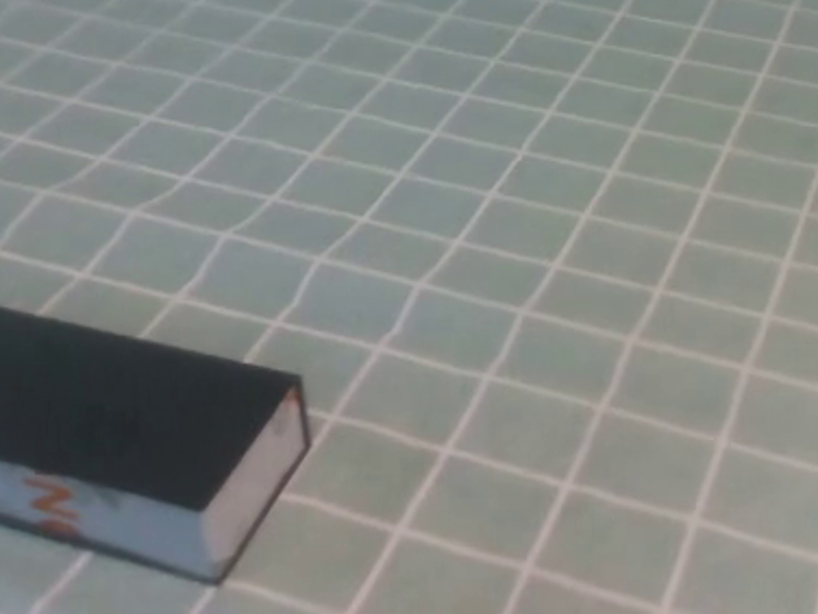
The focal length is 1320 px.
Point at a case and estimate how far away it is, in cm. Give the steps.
Location: (94, 421)
Edge pixels: (63, 540), (110, 335)
Size in the image = √((110 − 63)² + (540 − 335)²) = 210 px
Actual size ≈ 7.3 cm
Depth = focal length × actual size / size in the image = 1320 × 7.3 / 210 = 45.9 cm
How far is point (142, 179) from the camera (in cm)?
66.9
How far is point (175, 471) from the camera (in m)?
0.44
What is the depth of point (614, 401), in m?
0.54
